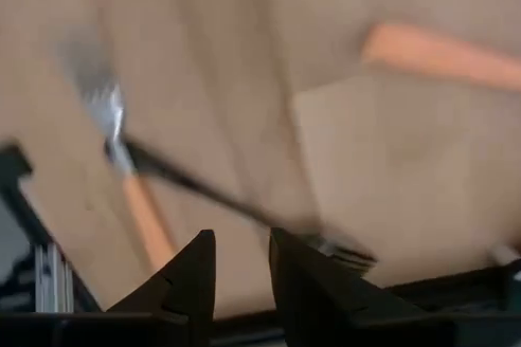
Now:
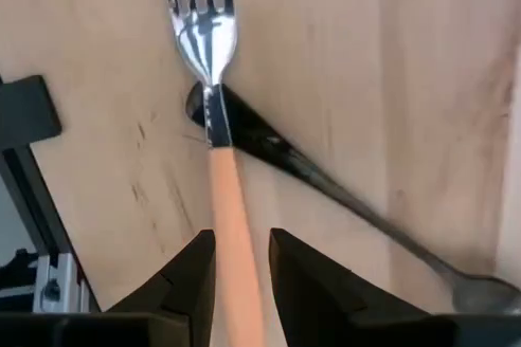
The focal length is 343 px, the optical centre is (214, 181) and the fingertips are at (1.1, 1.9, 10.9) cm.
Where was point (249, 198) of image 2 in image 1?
[156, 202]
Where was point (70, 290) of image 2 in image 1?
[57, 268]
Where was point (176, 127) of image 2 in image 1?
[102, 164]
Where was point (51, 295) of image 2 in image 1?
[45, 272]
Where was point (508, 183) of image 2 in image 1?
[312, 173]
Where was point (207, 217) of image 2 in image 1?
[130, 219]
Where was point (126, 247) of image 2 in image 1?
[89, 239]
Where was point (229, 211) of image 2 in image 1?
[145, 215]
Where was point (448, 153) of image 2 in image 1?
[270, 160]
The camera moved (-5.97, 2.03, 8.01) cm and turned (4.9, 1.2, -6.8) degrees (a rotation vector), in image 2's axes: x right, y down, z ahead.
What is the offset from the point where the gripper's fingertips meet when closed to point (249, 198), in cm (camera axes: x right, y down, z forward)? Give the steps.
In image 1: (156, 202)
Lens distortion: small
Without the rotation = (156, 202) rotated by (-4.9, -1.2, 6.8) degrees = (144, 224)
Parallax in x = 144 − 249 = -105 px
Pixels from centre = 144 − 214 = -70 px
Depth = (focal length × move right − pixels from centre × move ahead) / parallax = (343 × (-5.97) − (-70) × 8.01) / (-105) = (-2047.71 − (-560.7)) / (-105) = -1487.01 / (-105) = 14.2 cm
Right of the camera = (x − centre x) × depth / focal length = (249 − 214) × 14.2 / 343 = 1.4 cm
Down from the camera = (y − centre y) × depth / focal length = (198 − 181) × 14.2 / 343 = 0.7 cm
From the fingertips = (right, down, depth) − fingertips = (1.4, 0.7, 14.2) − (1.1, 1.9, 10.9) = (0.3, -1.2, 3.3) cm
Would closing now pinch that exact spot? no
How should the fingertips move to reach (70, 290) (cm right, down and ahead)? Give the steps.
In image 1: (57, 268)
Lens distortion: small
Without the rotation = (57, 268) rotated by (-4.9, -1.2, 6.8) degrees = (33, 280)
Parallax in x = 33 − 70 = -37 px
Pixels from centre = 33 − 214 = -181 px
Depth = (focal length × move right − pixels from centre × move ahead) / parallax = (343 × (-5.97) − (-181) × 8.01) / (-37) = (-2047.71 − (-1449.81)) / (-37) = -597.9 / (-37) = 16.2 cm
Right of the camera = (x − centre x) × depth / focal length = (70 − 214) × 16.2 / 343 = -6.8 cm
Down from the camera = (y − centre y) × depth / focal length = (290 − 181) × 16.2 / 343 = 5.1 cm
From the fingertips = (right, down, depth) − fingertips = (-6.8, 5.1, 16.2) − (1.1, 1.9, 10.9) = (-7.9, 3.2, 5.3) cm
Would closing now pinch that exact spot? no
